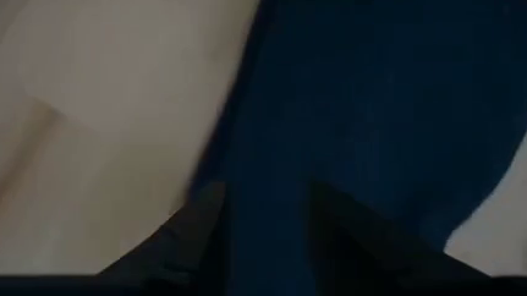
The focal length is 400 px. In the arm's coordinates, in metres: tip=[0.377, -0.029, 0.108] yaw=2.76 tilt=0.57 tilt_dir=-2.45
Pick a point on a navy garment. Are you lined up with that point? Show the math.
Navy garment: at (379, 104)
Going straight down, the gripper lands at: (199, 194)
Error right in the image ~ 0.115 m
Error up in the image ~ 0.056 m
Image right, in the arm's axes = (cos(yaw), sin(yaw)) = (cos(2.76), sin(2.76)) = (-0.928, 0.372)
Image up, in the arm's axes = (-sin(yaw), cos(yaw)) = (-0.372, -0.928)
Move = error right * image right + error up * image up = 0.115 * (-0.928, 0.372) + 0.056 * (-0.372, -0.928) = (-0.128, -0.009) m
Goal = tip + move = (0.377, -0.029) + (-0.128, -0.009) = (0.249, -0.038) m
Distance to move = sqrt((-0.128)**2 + (-0.009)**2) = 0.128 m
Lined up (within 0.02 m)? 0.128 >= 0.02, so no
